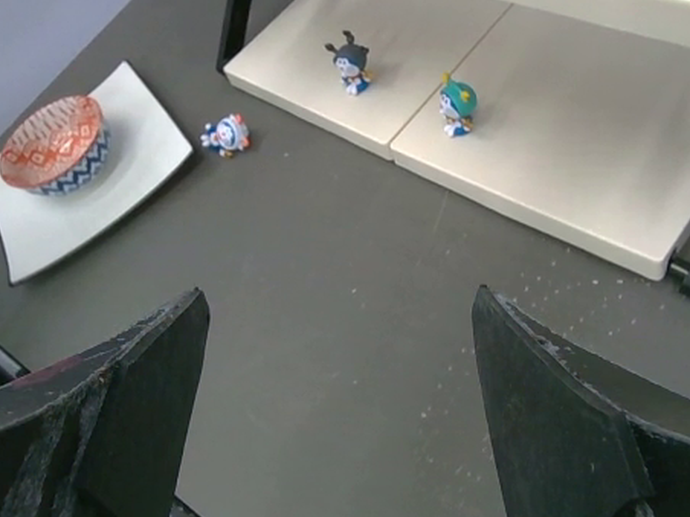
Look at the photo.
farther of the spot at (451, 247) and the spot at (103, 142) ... The spot at (103, 142).
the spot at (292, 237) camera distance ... 51.5 cm.
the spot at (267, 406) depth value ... 44.5 cm.
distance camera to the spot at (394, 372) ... 42.7 cm.
